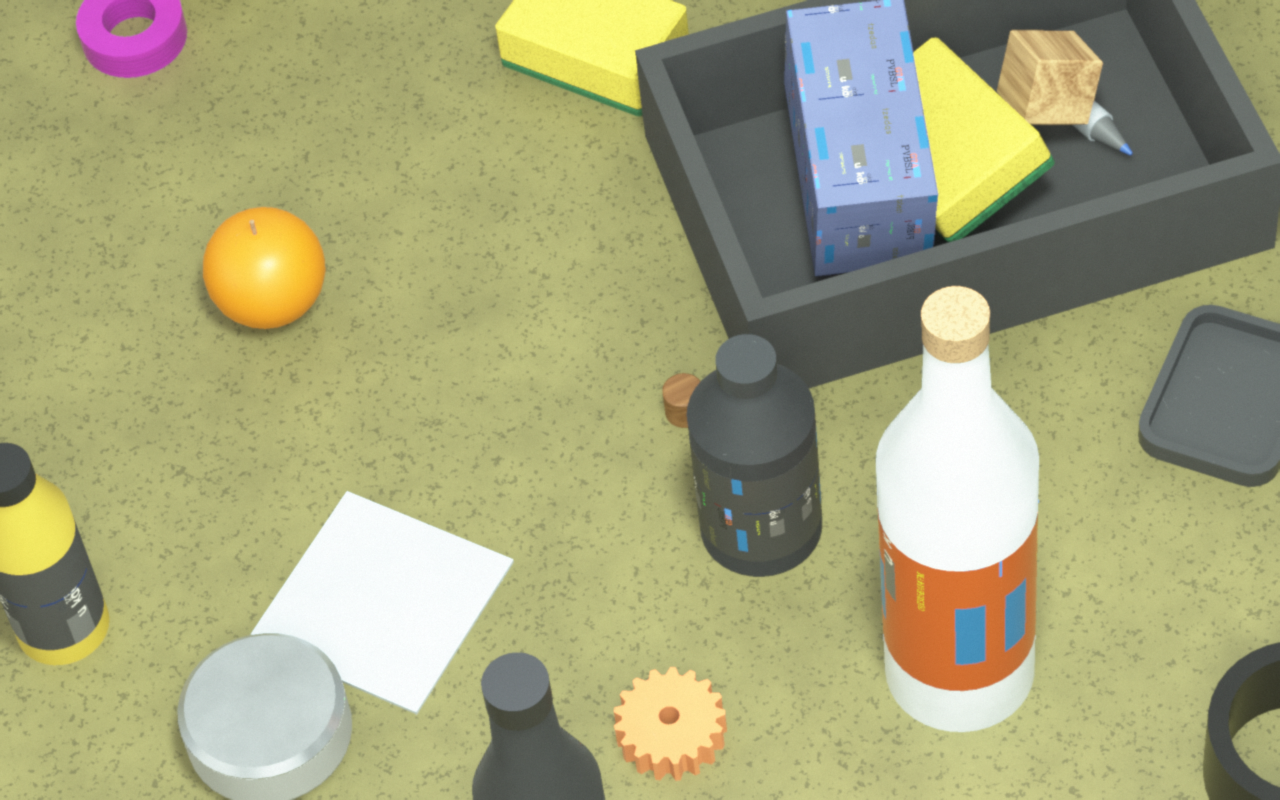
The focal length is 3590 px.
the tile at 386,599 distance from viewpoint (feet)	6
